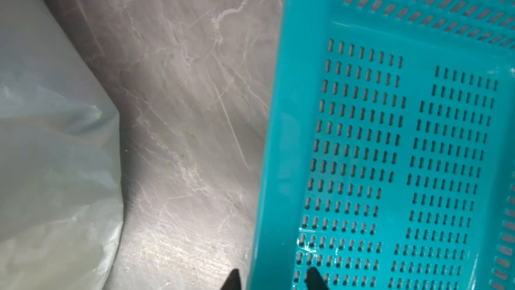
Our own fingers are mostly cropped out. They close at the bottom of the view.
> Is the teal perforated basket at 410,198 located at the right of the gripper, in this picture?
yep
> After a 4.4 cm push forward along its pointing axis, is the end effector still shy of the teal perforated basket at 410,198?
yep
